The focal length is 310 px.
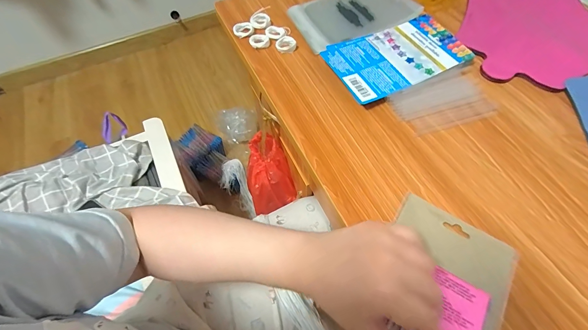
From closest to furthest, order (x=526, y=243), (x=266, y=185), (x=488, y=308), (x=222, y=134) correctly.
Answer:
(x=488, y=308)
(x=526, y=243)
(x=266, y=185)
(x=222, y=134)

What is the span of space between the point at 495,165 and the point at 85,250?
45.0cm

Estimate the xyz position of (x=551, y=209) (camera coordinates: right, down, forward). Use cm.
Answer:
(28.0, 4.8, 33.2)

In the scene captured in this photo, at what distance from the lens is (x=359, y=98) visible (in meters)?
0.407

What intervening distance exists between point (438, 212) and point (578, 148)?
0.204 meters

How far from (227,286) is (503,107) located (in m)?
0.468

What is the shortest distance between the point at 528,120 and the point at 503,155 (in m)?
0.073

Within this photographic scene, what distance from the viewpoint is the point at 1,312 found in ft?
0.695

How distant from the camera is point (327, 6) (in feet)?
1.785

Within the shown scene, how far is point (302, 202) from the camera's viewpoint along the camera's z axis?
0.571 m

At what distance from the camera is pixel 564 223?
0.323 metres

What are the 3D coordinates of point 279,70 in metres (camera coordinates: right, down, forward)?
(-0.021, -0.143, 0.464)

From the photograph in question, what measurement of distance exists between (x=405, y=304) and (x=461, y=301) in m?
0.088

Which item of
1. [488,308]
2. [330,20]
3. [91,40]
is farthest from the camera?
[91,40]

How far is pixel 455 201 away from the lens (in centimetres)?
34.2

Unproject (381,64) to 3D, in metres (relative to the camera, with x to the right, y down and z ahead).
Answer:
(0.126, -0.146, 0.442)

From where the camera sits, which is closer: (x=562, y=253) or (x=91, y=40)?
(x=562, y=253)

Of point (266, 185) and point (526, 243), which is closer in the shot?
point (526, 243)

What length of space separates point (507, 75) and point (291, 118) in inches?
12.34

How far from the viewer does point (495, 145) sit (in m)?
0.377

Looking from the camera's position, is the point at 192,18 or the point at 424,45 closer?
the point at 424,45

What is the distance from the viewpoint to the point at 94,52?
1.630m

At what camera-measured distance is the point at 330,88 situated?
17.74 inches
